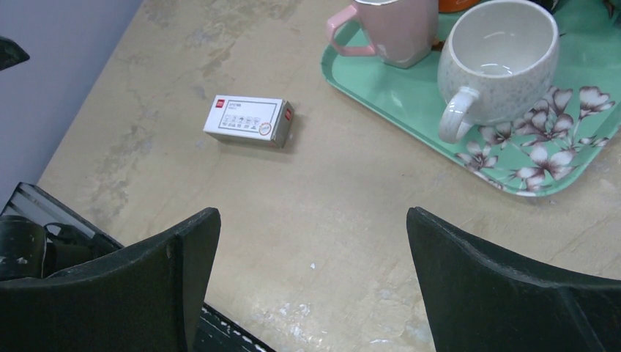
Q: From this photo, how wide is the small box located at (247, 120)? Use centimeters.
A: About 5.9 centimeters.
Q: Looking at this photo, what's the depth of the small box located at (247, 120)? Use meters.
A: About 0.401 meters.
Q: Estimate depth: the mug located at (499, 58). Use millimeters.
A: About 295 millimeters.
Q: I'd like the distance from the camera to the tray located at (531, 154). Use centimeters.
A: About 29.9 centimeters.
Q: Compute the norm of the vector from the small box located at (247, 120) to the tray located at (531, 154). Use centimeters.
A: About 31.3 centimeters.
